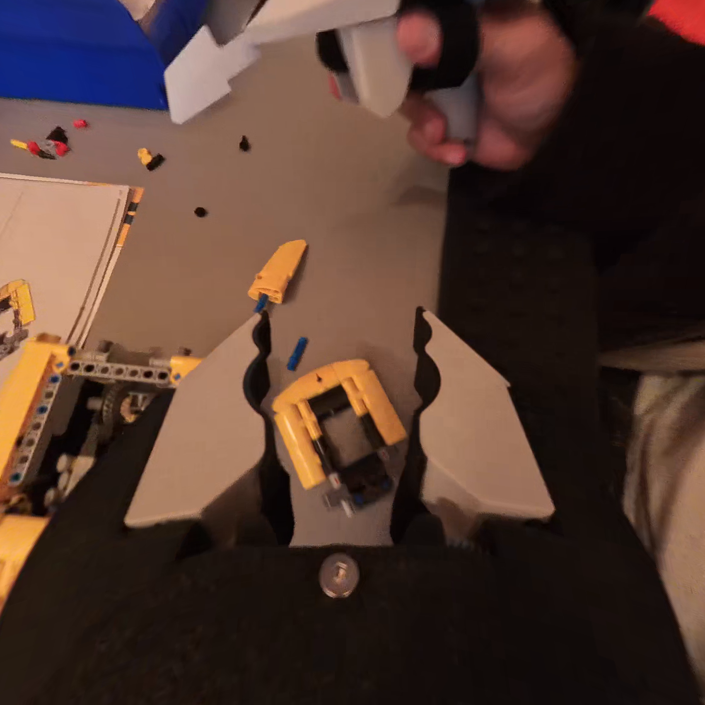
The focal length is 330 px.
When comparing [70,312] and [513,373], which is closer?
[513,373]

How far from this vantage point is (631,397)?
259mm

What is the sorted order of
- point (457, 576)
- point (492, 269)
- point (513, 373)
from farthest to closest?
1. point (492, 269)
2. point (513, 373)
3. point (457, 576)

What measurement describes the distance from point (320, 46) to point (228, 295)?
15.6 centimetres

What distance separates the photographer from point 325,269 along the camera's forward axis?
25.1 cm

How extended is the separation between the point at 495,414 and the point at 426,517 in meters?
0.035

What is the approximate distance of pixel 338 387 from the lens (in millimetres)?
220

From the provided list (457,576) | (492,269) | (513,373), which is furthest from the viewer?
(492,269)

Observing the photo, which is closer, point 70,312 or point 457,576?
point 457,576

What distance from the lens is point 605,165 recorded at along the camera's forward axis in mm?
200

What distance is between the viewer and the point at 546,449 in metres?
0.075

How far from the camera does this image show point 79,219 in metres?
0.255

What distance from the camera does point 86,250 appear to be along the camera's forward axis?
248mm

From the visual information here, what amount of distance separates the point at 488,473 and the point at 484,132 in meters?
0.233

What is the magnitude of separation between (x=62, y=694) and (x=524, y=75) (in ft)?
0.841

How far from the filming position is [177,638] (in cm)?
4.4

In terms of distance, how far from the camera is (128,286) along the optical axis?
0.241 meters

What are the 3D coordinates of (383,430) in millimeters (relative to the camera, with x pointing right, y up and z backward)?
(19, -48, -210)

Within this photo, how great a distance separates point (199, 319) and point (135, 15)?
25.2cm

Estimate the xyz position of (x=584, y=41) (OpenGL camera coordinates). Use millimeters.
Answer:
(125, 168, -177)

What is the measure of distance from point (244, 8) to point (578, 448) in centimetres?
50.5

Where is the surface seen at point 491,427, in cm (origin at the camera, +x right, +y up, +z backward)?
(3.3, -1.8, -8.0)
